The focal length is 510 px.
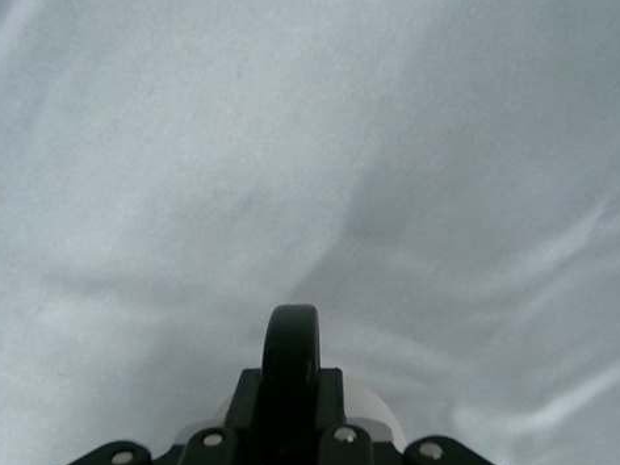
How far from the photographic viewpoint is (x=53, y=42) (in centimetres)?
24.1

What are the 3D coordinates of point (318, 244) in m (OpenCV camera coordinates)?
(0.005, 0.006, 0.265)

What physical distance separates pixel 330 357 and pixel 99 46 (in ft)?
0.647

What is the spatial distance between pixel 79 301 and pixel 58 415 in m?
0.068

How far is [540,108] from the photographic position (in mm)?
245

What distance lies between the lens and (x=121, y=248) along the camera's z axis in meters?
0.267

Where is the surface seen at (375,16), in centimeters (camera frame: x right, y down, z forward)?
(3.1, -10.3, 23.5)

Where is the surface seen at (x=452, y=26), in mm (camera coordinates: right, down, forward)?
(68, -98, 236)

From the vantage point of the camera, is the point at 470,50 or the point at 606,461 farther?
the point at 606,461

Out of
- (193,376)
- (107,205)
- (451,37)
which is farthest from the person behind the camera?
(193,376)

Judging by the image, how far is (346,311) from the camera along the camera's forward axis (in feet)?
0.901

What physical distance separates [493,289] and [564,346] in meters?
0.053

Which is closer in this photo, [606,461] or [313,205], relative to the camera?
[313,205]

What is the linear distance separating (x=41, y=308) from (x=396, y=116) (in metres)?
0.211

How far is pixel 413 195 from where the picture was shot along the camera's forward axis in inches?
10.14

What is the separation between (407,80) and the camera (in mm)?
243

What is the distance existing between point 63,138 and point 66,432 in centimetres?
16.3

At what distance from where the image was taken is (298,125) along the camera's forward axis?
24.9 cm

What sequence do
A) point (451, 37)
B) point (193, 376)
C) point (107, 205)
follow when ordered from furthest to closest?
1. point (193, 376)
2. point (107, 205)
3. point (451, 37)

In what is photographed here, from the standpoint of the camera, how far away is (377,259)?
267mm

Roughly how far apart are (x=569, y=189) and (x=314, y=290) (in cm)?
14.2

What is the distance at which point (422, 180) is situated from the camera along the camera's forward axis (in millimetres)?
256
